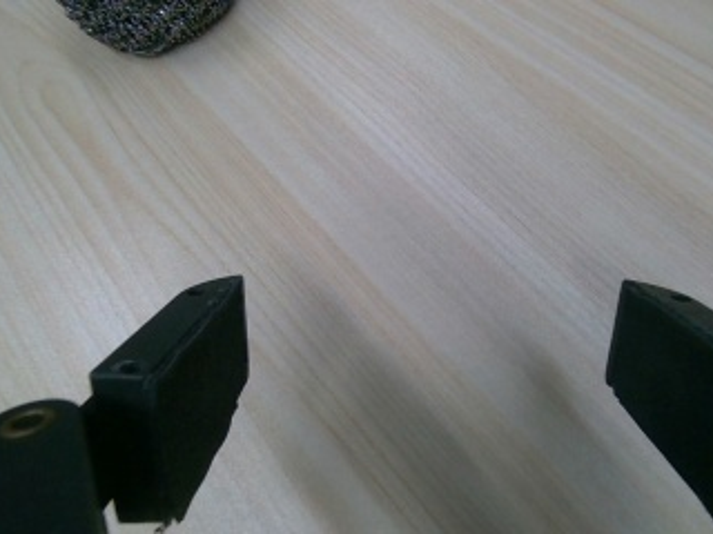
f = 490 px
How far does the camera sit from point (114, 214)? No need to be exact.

15 centimeters

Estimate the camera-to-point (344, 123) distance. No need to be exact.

15 centimeters

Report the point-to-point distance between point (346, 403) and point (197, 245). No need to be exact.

6 centimeters

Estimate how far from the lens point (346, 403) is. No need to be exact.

12 centimeters

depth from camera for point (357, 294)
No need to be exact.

13 centimeters

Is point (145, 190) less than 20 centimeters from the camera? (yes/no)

Yes

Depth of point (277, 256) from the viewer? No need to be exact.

14 centimeters

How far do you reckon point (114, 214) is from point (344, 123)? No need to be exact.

8 centimeters

